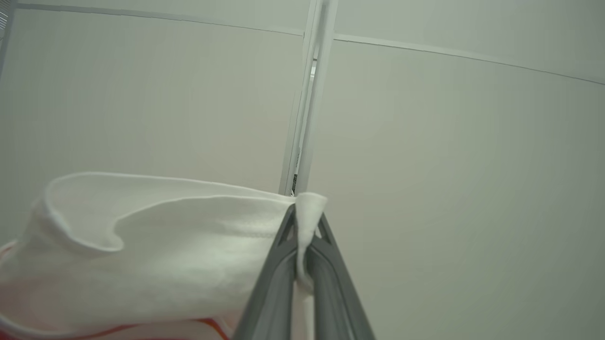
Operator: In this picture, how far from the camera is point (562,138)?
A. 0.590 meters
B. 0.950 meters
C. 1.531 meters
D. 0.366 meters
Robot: A
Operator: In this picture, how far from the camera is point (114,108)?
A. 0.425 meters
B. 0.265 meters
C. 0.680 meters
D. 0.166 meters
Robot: C
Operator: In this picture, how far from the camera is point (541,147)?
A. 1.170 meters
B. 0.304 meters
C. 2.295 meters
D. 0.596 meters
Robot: D
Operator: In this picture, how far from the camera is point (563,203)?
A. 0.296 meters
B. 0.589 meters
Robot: B
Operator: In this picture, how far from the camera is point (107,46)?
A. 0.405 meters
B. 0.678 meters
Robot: B
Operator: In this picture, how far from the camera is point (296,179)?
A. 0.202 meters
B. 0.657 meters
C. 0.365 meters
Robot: B
